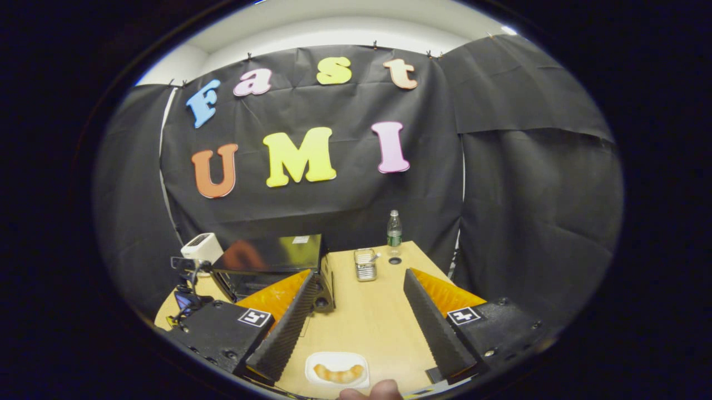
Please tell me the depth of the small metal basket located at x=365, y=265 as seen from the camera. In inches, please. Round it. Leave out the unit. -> 24
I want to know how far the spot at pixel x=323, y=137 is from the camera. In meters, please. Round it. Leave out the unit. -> 0.86
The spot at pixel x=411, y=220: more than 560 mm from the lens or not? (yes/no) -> yes
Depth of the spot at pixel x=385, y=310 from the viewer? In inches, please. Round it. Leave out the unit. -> 17
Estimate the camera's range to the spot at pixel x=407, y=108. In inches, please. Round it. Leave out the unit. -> 34
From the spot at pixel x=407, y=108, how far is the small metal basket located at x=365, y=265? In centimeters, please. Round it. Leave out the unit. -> 95
